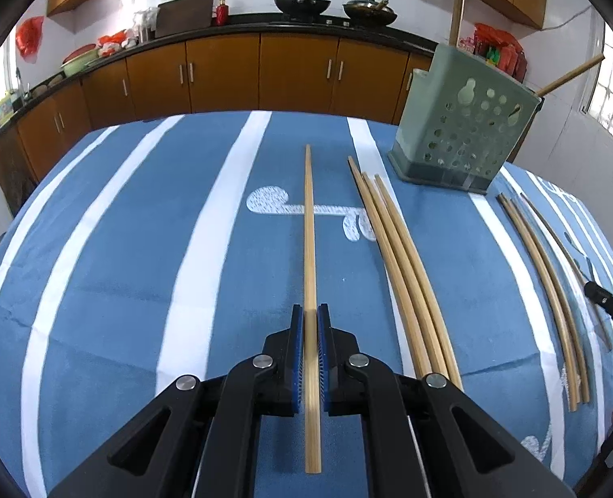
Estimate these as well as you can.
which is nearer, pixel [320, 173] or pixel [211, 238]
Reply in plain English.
The nearer to the camera, of pixel [320, 173] and pixel [211, 238], is pixel [211, 238].
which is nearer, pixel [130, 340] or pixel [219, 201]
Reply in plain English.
The nearer to the camera, of pixel [130, 340] and pixel [219, 201], is pixel [130, 340].
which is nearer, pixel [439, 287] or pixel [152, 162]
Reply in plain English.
The nearer to the camera, of pixel [439, 287] and pixel [152, 162], is pixel [439, 287].
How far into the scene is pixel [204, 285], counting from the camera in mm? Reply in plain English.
In camera coordinates, pixel [204, 285] has a depth of 141 mm.
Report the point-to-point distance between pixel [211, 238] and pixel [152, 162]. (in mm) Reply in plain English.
The vector from pixel [211, 238] to pixel [152, 162] has a length of 143 mm.
